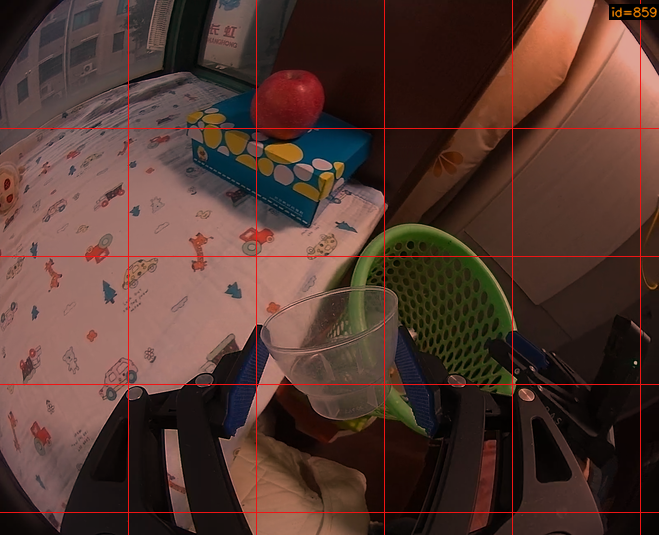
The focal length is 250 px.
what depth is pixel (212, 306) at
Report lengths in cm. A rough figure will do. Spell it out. twenty-three centimetres
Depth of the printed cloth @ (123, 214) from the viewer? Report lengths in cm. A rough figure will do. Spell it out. twenty-four centimetres
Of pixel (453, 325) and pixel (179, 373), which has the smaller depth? pixel (179, 373)
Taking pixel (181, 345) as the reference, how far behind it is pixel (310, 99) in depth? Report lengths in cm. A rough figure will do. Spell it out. three centimetres
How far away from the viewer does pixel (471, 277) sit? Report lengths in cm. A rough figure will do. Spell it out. thirty-five centimetres
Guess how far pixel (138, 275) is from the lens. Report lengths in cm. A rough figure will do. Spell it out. twenty-two centimetres
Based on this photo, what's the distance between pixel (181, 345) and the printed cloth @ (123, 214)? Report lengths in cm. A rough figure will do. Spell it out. nineteen centimetres
